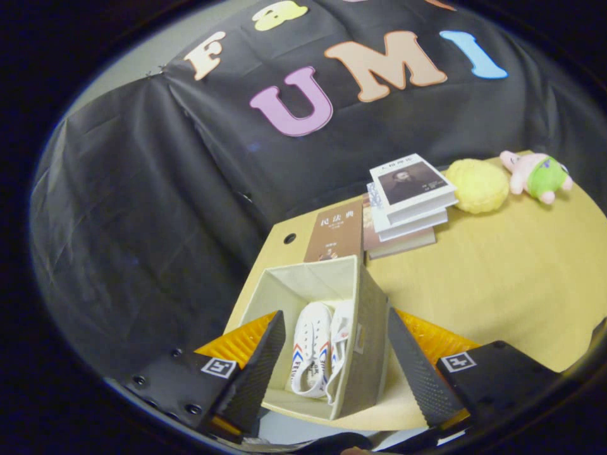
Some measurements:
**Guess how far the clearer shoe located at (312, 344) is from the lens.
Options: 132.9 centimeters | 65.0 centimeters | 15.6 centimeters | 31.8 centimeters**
31.8 centimeters

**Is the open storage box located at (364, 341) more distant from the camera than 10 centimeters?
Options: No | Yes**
Yes

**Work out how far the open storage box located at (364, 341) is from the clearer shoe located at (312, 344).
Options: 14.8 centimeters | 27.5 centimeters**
14.8 centimeters

